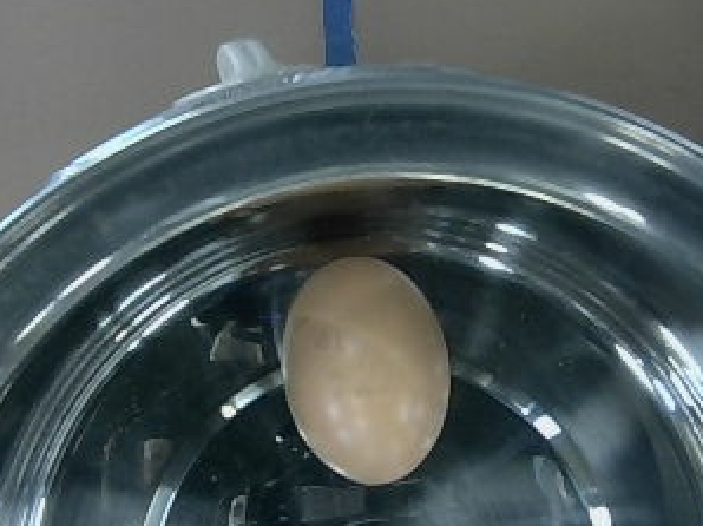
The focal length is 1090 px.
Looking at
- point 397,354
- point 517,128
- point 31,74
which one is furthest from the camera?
point 31,74

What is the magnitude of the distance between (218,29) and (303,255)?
0.115 m

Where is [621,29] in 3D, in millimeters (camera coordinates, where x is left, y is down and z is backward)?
(-89, -77, -363)

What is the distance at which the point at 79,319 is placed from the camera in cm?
23.9

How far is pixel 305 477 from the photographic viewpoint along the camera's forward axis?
12.01 inches

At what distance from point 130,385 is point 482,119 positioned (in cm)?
11.1

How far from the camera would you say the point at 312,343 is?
0.277 metres

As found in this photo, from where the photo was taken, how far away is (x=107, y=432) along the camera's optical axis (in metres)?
0.276

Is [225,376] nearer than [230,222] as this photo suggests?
No

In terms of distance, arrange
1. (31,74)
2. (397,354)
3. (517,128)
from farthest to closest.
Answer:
(31,74)
(397,354)
(517,128)

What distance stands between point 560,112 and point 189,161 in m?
0.078

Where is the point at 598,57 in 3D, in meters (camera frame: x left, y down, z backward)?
(-0.081, -0.067, -0.362)

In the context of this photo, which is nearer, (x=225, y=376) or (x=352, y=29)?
(x=225, y=376)

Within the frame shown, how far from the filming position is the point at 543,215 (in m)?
0.249

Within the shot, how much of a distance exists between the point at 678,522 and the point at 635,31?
0.164 m

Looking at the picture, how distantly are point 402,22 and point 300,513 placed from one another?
6.35 inches

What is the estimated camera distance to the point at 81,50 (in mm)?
353

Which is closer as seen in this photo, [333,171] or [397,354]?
[333,171]

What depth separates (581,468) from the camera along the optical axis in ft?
0.995

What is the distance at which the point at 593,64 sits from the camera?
36.2 centimetres

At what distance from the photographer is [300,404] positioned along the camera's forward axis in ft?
0.919

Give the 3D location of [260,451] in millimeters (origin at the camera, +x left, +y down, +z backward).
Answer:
(25, 52, -300)

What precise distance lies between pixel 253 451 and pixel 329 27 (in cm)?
14.3
